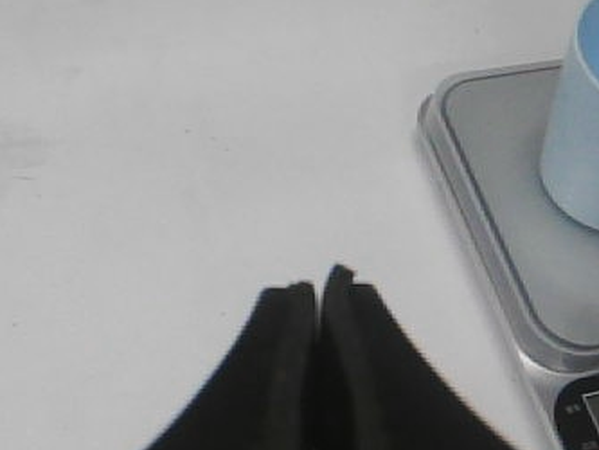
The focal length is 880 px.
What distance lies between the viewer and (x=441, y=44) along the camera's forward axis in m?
0.470

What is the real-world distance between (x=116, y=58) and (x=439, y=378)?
1.271 ft

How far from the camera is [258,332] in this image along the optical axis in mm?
99

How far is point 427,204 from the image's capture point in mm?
414

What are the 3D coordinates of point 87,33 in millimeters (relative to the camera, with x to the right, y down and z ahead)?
(-110, -99, 456)

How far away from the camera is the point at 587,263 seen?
36.0 cm

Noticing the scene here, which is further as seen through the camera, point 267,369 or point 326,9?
point 326,9

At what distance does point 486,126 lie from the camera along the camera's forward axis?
0.395 m

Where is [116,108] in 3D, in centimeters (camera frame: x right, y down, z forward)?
(-9.0, -5.7, 43.1)

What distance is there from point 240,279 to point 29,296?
3.42 inches

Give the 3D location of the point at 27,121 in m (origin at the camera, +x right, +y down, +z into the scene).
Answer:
(-0.129, -0.049, 0.423)

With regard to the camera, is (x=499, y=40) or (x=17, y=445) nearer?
(x=17, y=445)

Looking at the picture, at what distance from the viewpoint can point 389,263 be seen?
15.57 inches

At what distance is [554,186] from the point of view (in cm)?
36.4

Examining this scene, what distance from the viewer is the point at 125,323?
372mm

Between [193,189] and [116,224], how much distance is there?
0.038m

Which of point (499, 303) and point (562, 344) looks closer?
point (562, 344)

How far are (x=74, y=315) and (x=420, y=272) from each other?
148 mm

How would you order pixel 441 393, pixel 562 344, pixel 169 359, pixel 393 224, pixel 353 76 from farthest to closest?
pixel 353 76 > pixel 393 224 > pixel 169 359 > pixel 562 344 > pixel 441 393

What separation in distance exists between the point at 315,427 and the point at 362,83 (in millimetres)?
358

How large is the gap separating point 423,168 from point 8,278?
194mm

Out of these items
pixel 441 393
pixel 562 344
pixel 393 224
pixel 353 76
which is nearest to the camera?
pixel 441 393

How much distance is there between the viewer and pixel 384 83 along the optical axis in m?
0.452
